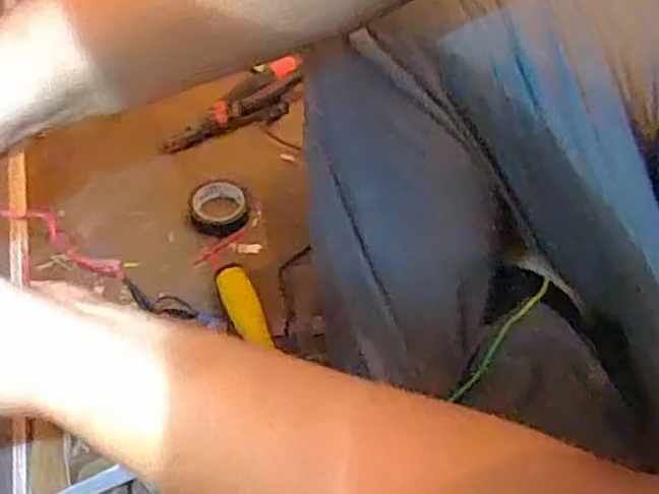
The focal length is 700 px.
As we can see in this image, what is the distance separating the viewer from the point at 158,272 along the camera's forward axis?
2.157 feet

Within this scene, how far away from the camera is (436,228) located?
525mm

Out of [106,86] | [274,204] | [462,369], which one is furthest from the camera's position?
[274,204]

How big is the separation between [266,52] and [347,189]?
19.7 cm

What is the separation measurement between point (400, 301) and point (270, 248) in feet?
0.596

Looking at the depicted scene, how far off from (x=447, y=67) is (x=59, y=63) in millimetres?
287

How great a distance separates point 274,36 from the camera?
1.144ft

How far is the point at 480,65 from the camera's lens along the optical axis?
501mm

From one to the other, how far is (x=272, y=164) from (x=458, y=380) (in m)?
0.353

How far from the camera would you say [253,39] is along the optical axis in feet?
1.129

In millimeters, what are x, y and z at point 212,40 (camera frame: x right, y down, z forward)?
(-56, -99, 334)

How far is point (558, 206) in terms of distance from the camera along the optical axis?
49.9 cm

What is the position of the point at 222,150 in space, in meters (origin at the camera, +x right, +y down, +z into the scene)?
(-0.113, -0.101, 0.739)

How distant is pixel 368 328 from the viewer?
0.524 m

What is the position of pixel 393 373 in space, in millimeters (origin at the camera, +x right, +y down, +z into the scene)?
(46, 91, 505)

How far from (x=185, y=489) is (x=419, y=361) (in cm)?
27.4

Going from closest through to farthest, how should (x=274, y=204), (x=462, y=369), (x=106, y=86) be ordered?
1. (x=106, y=86)
2. (x=462, y=369)
3. (x=274, y=204)

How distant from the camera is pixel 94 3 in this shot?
1.016 ft

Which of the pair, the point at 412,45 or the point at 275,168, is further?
the point at 275,168

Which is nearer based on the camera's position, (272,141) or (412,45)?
(412,45)

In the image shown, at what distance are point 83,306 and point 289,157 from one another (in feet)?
1.560

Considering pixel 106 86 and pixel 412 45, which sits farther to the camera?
pixel 412 45

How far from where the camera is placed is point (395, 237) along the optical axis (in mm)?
532
